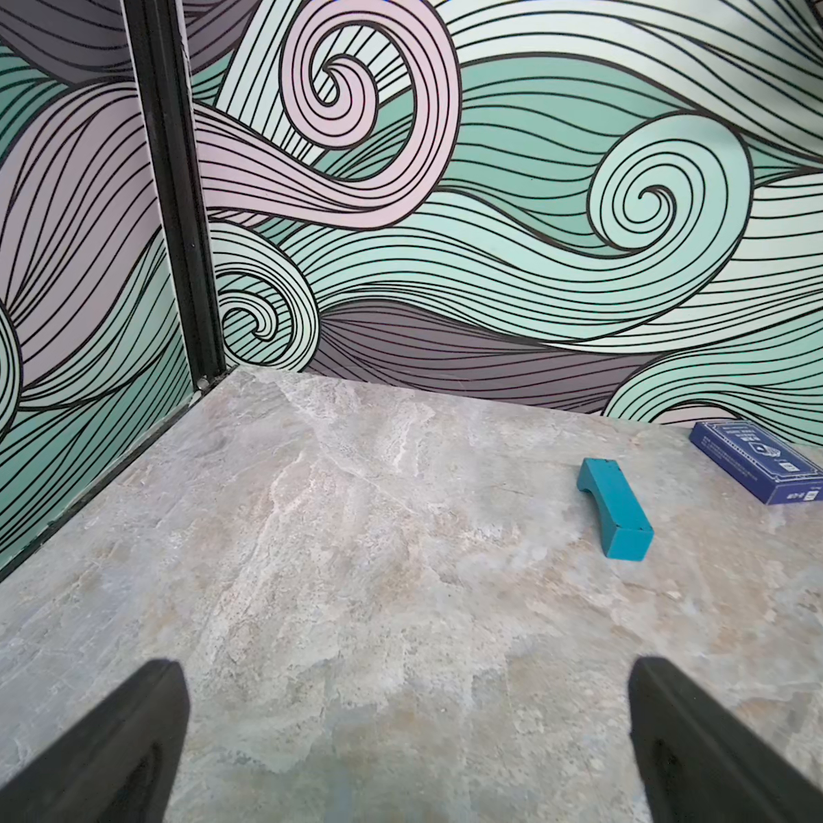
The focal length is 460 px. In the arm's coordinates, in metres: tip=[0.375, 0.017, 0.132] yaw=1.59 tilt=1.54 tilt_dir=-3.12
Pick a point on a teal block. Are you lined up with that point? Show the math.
Teal block: at (626, 529)
Going straight down, the gripper lands: below the image
Error right in the image ≈ 0.146 m
Error up in the image ≈ 0.167 m
Image right, in the arm's axes = (cos(yaw), sin(yaw)) = (cos(1.59), sin(1.59)) = (-0.019, 1.000)
Image up, in the arm's axes = (-sin(yaw), cos(yaw)) = (-1.000, -0.019)
Move = error right × image right + error up × image up = 0.146 × (-0.019, 1.000) + 0.167 × (-1.000, -0.019) = (-0.170, 0.143) m
New position = tip + move = (0.375, 0.017) + (-0.170, 0.143) = (0.205, 0.160) m
Length of the move = √((-0.170)² + 0.143²) = 0.222 m
Lined up (within 0.02 m)? 0.222 ≥ 0.02, so no
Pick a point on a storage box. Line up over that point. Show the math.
Storage box: at (781, 478)
Going straight down, the gripper lands: below the image
Error right in the image ≈ 0.299 m
Error up in the image ≈ 0.233 m
Image right, in the arm's axes = (cos(yaw), sin(yaw)) = (cos(1.59), sin(1.59)) = (-0.019, 1.000)
Image up, in the arm's axes = (-sin(yaw), cos(yaw)) = (-1.000, -0.019)
Move = error right × image right + error up × image up = 0.299 × (-0.019, 1.000) + 0.233 × (-1.000, -0.019) = (-0.239, 0.295) m
New position = tip + move = (0.375, 0.017) + (-0.239, 0.295) = (0.136, 0.312) m
Length of the move = √((-0.239)² + 0.295²) = 0.380 m
Lined up to begin with (within 0.02 m)? 0.380 ≥ 0.02, so no
